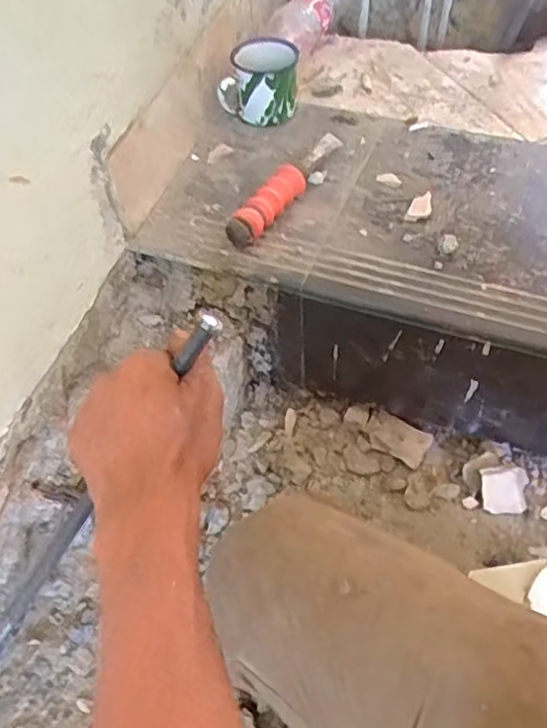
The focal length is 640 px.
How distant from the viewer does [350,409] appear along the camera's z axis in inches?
28.21

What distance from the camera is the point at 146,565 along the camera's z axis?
30.9 centimetres

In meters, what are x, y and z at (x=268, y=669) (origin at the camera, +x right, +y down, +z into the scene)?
(-0.003, 0.214, 0.443)

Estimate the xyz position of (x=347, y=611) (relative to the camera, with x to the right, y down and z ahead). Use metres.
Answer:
(0.050, 0.166, 0.423)

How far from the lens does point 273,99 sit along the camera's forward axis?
72.6 centimetres

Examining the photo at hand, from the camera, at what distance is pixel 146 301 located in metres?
0.677

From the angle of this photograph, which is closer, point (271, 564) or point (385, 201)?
point (271, 564)

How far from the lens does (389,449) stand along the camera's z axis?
697 millimetres

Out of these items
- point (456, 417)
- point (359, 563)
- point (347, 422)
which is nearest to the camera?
point (359, 563)

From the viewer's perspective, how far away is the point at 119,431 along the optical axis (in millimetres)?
371

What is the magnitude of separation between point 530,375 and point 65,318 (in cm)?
41.2

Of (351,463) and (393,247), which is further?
(351,463)

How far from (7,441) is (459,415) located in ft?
1.394

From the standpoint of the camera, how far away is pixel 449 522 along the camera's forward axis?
2.171 feet

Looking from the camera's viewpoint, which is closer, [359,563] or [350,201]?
[359,563]

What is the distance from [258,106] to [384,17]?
1.524 ft

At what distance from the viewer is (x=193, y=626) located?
295 mm

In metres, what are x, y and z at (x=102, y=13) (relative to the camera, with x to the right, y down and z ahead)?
(-0.136, -0.278, 0.514)

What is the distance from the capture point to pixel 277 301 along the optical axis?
61.7 cm

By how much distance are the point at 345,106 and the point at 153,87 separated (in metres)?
0.263

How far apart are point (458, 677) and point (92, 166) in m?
0.474

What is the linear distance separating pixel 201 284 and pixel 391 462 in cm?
27.8

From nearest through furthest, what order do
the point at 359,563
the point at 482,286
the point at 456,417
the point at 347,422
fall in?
the point at 359,563 < the point at 482,286 < the point at 456,417 < the point at 347,422
